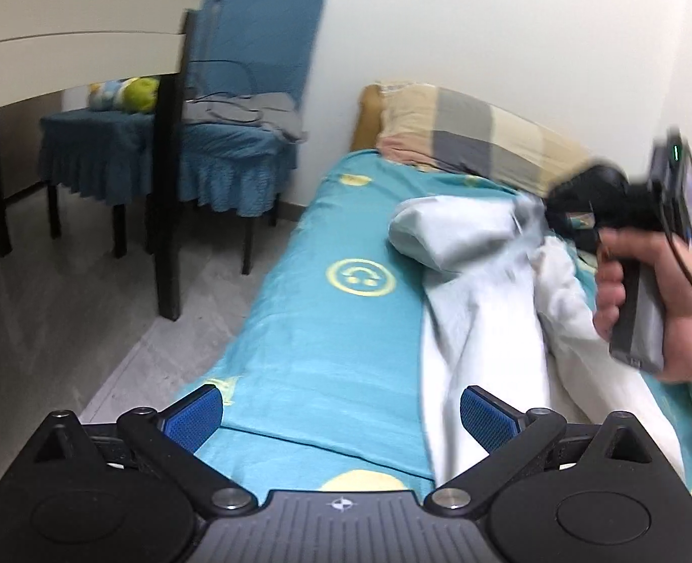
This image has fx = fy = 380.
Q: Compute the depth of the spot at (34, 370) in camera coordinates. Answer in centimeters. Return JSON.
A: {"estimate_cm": 61.4}
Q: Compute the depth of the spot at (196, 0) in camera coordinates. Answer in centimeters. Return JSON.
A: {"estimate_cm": 48.4}
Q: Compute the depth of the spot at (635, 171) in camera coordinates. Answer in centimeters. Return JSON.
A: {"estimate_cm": 111.7}
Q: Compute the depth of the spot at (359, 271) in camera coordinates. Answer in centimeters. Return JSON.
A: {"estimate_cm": 44.1}
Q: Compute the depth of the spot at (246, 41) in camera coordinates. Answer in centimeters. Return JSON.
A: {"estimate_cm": 104.8}
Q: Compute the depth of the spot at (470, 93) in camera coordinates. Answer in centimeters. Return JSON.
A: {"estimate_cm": 110.1}
